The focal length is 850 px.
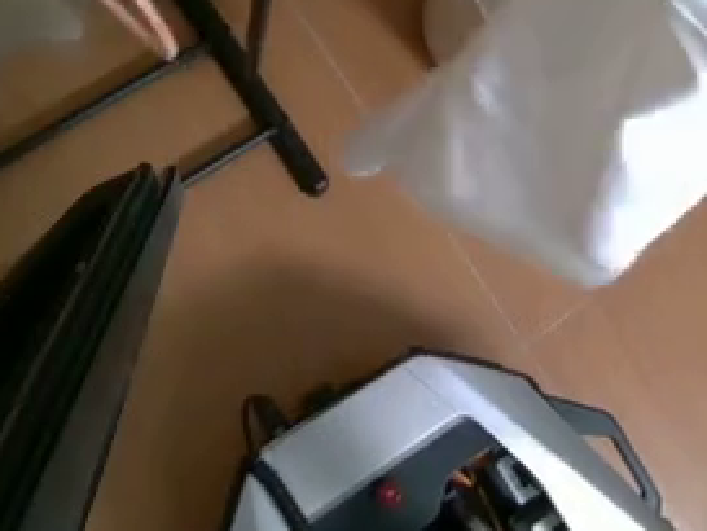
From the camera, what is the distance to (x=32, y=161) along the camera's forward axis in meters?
1.256

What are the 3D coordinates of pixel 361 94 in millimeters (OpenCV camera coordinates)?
(14, -273, 1339)

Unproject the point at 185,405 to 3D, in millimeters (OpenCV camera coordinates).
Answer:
(-238, 197, 1248)

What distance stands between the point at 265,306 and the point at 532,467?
462 millimetres

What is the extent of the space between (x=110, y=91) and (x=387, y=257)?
48.2cm

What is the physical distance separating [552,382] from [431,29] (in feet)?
1.926

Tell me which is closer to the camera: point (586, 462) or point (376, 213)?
point (586, 462)

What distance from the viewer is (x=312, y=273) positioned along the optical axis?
129.9 cm

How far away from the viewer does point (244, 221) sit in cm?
129.4

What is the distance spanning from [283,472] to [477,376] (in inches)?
10.27

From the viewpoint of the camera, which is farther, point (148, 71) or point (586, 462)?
point (148, 71)

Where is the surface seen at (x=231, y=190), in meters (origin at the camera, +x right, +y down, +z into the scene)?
(-0.181, -0.116, 1.298)

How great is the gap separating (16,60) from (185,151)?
27.5 cm

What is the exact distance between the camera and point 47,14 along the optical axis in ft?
3.771

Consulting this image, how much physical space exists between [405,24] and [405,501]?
2.480 ft

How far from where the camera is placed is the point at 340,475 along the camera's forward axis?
3.325ft

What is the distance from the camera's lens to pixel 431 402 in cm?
104.1

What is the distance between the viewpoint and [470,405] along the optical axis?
1.046 m

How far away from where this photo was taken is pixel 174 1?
130.5cm

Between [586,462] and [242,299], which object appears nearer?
[586,462]

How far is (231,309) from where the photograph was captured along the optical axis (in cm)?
127.5
